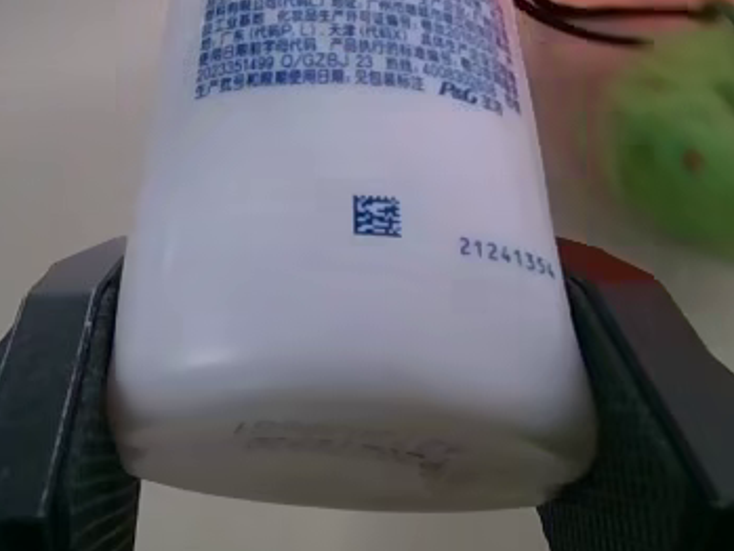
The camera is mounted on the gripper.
Query: Looking at this photo, what's the depth of the surface at (680, 234)?
[a] 16.6 cm [b] 24.9 cm [c] 11.1 cm
Result: a
Query: Tell me the distance from the viewpoint to the surface at (9, 371).
[a] 6.7 cm [b] 2.5 cm [c] 4.1 cm [d] 10.9 cm
Result: a
Query: Camera-to-surface at (280, 160) range?
[a] 7.4 cm [b] 3.9 cm [c] 14.1 cm
Result: a
Query: Distance from the surface at (280, 160) to the surface at (615, 93)?
[a] 22.8 cm [b] 12.2 cm
Result: b
Query: Quick one: depth of the surface at (230, 436)?
[a] 14.0 cm [b] 7.0 cm
Result: b
Query: Say how far the surface at (680, 234) is from the surface at (9, 371).
[a] 7.4 cm [b] 13.4 cm
Result: b
Query: What distance is the surface at (615, 93) from the camera at?
[a] 17.8 cm [b] 9.6 cm
Result: a
